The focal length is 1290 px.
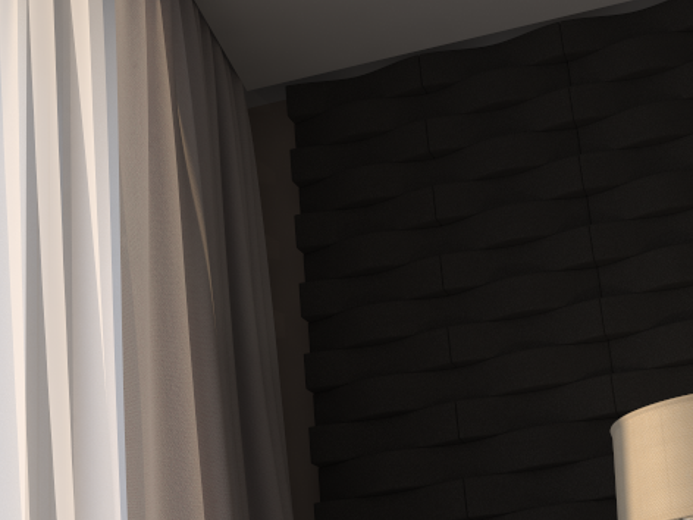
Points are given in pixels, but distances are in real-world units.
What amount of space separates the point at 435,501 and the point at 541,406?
355 millimetres

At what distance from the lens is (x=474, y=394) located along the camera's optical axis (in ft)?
10.7

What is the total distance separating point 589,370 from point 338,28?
3.70ft

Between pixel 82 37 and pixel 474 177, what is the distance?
125 centimetres

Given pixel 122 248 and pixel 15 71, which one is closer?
pixel 15 71

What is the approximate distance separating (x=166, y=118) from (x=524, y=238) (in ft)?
3.26

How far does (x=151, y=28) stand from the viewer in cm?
293

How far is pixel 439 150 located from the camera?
3498mm

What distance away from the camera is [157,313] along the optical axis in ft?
8.83

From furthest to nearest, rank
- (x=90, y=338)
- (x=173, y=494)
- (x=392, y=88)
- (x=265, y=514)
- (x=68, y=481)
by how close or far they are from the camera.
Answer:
(x=392, y=88) → (x=265, y=514) → (x=173, y=494) → (x=90, y=338) → (x=68, y=481)

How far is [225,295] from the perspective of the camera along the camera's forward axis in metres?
3.15

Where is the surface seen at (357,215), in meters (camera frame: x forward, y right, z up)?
(3.55, 0.03, 0.12)

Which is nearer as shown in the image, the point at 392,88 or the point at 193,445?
the point at 193,445

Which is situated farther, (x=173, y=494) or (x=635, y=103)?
(x=635, y=103)

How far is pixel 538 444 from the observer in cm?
312

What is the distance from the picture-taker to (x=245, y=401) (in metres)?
3.13

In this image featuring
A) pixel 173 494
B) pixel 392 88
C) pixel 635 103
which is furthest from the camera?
pixel 392 88

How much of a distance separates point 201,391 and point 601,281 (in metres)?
1.11

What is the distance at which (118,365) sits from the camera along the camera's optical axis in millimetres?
2793

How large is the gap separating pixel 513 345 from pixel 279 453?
0.65 meters

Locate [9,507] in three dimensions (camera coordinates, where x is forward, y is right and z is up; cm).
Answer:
(194, -49, -36)

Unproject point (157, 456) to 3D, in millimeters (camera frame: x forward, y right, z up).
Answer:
(2567, -366, -384)

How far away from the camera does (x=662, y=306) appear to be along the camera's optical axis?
3155mm
